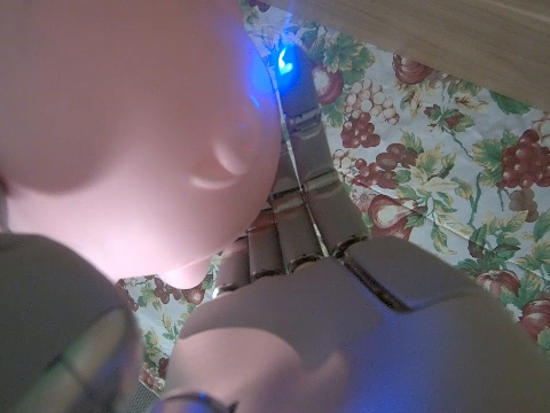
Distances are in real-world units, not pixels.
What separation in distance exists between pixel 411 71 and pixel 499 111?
0.443 ft

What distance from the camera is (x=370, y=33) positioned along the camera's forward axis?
40.4cm

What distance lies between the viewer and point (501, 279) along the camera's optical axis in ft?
1.40

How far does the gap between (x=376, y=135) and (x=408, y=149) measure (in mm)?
54

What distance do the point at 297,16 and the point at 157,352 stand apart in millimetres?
735

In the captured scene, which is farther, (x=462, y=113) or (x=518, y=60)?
(x=462, y=113)

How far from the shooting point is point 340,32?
0.44 meters

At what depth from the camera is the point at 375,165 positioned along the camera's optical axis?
1.468 feet

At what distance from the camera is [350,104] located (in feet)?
1.47

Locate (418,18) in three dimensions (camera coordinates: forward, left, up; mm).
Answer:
(327, -170, 206)

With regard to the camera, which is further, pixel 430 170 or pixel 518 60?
pixel 430 170

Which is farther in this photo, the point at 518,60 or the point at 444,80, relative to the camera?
the point at 444,80

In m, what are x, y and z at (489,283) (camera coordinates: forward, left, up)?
(0.429, -0.335, -0.112)

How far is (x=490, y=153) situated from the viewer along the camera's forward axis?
41.7 cm

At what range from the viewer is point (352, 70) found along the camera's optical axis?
442 millimetres

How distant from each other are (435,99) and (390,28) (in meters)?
0.13

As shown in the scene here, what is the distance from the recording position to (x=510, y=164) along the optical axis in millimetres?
414

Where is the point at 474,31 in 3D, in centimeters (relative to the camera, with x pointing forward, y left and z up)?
(30.5, -21.8, 17.7)

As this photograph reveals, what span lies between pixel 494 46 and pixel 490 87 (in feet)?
0.36

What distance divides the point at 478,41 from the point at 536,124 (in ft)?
0.59

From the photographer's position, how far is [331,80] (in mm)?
450
